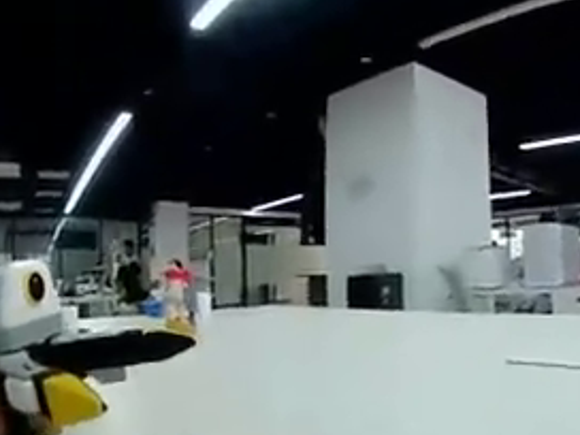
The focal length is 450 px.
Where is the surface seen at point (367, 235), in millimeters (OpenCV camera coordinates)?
(643, 150, 3677)

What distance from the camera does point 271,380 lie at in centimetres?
59.8

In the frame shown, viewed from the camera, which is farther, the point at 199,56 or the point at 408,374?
the point at 199,56

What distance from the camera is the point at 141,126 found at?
16.374ft

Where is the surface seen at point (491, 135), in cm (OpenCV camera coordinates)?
(228.3, -100.6, 481.7)

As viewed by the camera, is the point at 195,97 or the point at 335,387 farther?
the point at 195,97

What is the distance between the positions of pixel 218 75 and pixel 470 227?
2673 mm

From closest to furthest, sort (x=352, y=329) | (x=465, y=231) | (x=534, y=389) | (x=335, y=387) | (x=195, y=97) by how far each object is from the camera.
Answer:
1. (x=534, y=389)
2. (x=335, y=387)
3. (x=352, y=329)
4. (x=465, y=231)
5. (x=195, y=97)

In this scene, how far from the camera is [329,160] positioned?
13.675 feet

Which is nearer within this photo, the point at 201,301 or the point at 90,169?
the point at 201,301

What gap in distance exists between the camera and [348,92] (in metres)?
4.047

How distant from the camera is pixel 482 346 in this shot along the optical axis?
735mm

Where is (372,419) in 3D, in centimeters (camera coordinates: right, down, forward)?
(7.1, 19.4, 40.0)

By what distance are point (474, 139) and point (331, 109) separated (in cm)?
137.1

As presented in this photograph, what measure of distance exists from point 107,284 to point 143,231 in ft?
3.699

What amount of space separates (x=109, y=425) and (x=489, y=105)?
15.111 feet

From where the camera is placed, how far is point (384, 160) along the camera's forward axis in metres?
3.621

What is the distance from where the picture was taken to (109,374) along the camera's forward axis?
1.123 feet

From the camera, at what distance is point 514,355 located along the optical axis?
24.56 inches

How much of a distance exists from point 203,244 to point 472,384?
5.801 metres

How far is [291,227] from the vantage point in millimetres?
5405

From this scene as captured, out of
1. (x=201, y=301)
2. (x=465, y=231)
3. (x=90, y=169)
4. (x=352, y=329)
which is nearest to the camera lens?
(x=352, y=329)

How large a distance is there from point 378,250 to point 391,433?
10.751 feet
